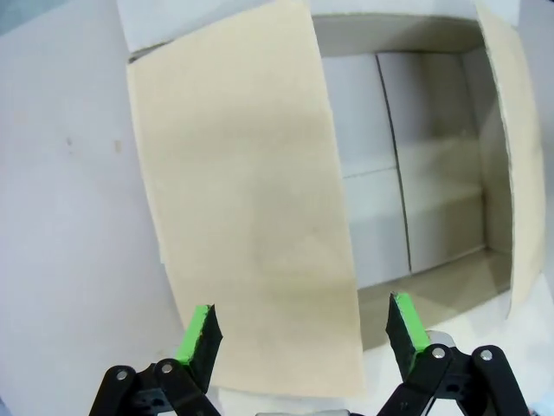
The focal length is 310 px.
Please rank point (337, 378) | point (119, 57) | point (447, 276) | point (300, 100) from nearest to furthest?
point (300, 100) < point (337, 378) < point (119, 57) < point (447, 276)

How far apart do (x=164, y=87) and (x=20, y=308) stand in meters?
0.341

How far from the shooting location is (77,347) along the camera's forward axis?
0.306 m

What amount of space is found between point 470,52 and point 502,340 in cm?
32.4

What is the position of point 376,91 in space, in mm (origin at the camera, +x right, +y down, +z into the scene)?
(99, -141, 303)

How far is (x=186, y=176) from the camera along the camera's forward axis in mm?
179

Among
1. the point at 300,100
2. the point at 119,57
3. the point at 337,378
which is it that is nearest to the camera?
the point at 300,100

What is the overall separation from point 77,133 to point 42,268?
15.8 cm

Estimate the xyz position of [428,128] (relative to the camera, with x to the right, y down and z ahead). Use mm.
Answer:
(165, -108, 318)

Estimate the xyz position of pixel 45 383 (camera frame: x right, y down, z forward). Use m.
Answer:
(-0.335, 0.224, 0.307)

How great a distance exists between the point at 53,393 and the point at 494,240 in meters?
0.645

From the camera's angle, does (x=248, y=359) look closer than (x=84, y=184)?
Yes

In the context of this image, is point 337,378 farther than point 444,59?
No

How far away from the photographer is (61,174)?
0.882 feet

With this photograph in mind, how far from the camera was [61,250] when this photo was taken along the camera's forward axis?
283mm

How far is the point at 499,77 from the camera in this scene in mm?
149

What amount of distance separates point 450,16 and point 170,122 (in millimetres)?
239

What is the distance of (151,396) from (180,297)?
0.088m

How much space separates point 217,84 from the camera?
0.160 metres

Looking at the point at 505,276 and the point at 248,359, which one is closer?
the point at 248,359

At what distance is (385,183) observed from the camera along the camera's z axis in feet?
1.067

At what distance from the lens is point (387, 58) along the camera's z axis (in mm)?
295

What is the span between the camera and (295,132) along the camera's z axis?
15.5cm
